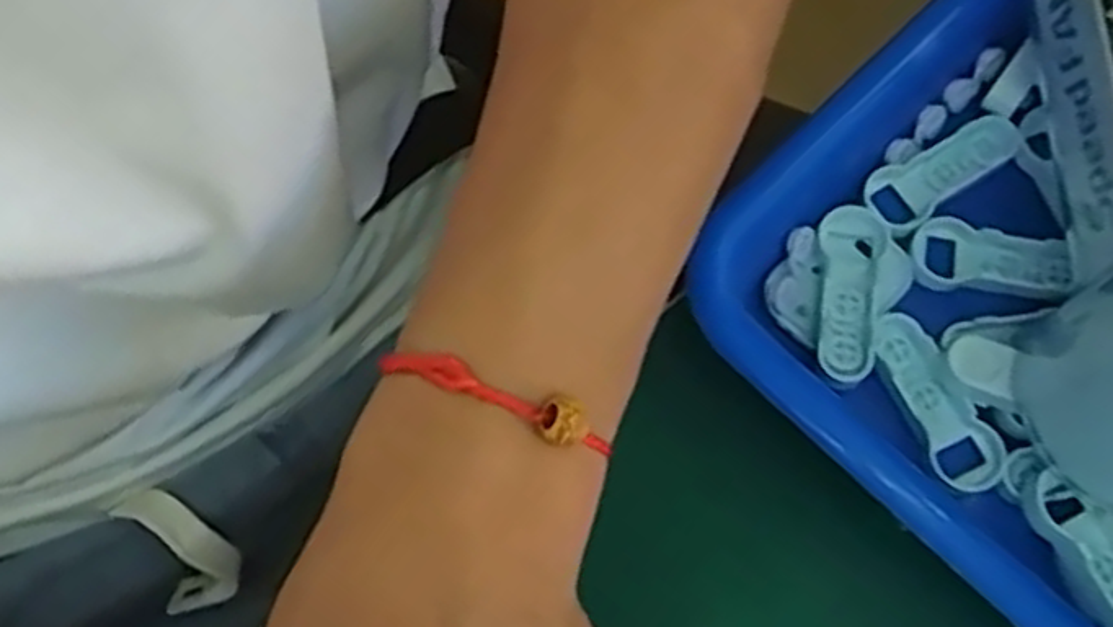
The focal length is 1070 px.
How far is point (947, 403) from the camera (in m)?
0.28
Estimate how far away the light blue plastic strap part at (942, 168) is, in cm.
30.5
